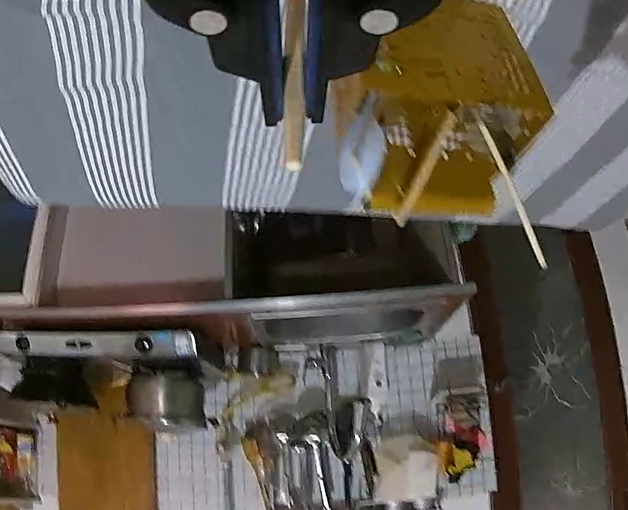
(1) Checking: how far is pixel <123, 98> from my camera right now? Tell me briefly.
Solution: It's 16.3 inches away.
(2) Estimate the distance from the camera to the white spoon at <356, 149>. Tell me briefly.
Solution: Close to 12.5 inches.
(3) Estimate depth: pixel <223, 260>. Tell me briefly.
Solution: Pixel <223, 260> sits about 46.9 inches away.
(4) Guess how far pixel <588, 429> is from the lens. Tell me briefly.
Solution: Around 59.4 inches.
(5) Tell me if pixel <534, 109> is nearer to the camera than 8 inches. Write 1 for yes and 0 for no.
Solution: 0
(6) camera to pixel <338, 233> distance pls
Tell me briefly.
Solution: Approximately 59.7 inches.
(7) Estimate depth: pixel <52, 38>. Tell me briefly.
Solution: Roughly 12.8 inches.
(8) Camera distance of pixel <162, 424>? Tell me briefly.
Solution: About 47.8 inches.
